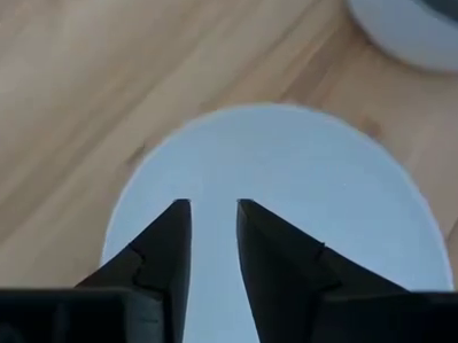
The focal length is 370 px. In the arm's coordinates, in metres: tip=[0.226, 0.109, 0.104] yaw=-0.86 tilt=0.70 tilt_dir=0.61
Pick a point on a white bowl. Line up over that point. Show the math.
White bowl: pixel (410, 24)
Where the gripper would land: (184, 254)
Error right in the picture ~ 0.141 m
Error up in the picture ~ 0.138 m
Picture right, in the arm's axes = (cos(yaw), sin(yaw)) = (cos(-0.86), sin(-0.86)) = (0.652, -0.758)
Picture up, in the arm's axes = (-sin(yaw), cos(yaw)) = (0.758, 0.652)
Move = error right * picture right + error up * picture up = 0.141 * (0.652, -0.758) + 0.138 * (0.758, 0.652) = (0.197, -0.017) m
New position = tip + move = (0.226, 0.109) + (0.197, -0.017) = (0.423, 0.092) m
Distance to move = sqrt(0.197**2 + (-0.017)**2) = 0.198 m
Lined up to begin with (within 0.02 m)? 0.198 >= 0.02, so no
